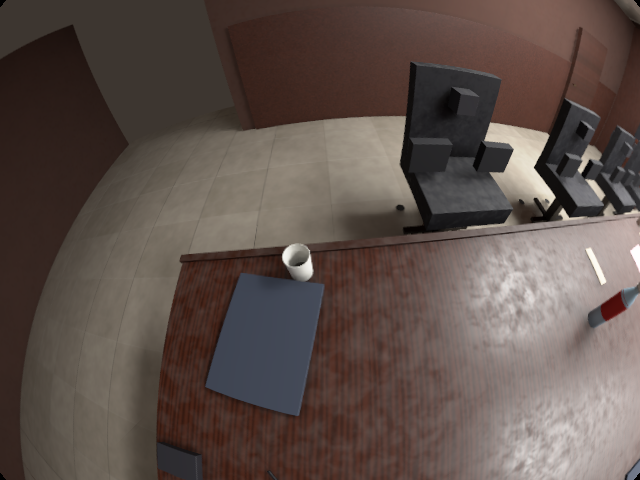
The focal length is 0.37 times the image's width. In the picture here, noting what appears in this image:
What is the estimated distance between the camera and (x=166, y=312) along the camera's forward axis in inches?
57.65

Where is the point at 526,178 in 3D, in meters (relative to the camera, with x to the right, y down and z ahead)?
(2.312, -0.689, 1.899)

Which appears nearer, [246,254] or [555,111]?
[246,254]

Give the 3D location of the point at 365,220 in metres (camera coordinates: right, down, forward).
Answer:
(0.342, -0.147, 1.765)

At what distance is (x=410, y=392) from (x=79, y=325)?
9.312 feet

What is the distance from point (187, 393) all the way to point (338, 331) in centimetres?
47.1

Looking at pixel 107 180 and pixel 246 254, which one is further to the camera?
pixel 107 180

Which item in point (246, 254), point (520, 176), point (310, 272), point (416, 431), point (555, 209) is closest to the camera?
point (416, 431)

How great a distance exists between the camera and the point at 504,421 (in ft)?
1.172

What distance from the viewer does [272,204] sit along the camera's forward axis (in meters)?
1.973

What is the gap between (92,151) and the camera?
9.069 ft

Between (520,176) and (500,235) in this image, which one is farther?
(520,176)

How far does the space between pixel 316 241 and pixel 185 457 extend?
148.5 cm

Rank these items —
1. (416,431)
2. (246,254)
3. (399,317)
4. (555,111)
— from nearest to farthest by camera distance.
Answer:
1. (416,431)
2. (399,317)
3. (246,254)
4. (555,111)

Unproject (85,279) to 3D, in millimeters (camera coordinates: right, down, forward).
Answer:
(-2641, 445, 1728)

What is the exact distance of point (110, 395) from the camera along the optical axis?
3.432ft

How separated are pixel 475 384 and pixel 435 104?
125.2 centimetres

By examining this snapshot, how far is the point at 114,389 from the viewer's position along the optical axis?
1.081 metres

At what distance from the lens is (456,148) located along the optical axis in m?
1.239

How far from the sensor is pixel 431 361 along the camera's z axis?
50.4 centimetres

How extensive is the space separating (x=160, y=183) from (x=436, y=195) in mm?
2982

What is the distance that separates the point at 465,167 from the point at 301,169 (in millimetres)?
1474

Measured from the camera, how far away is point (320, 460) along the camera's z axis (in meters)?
0.390
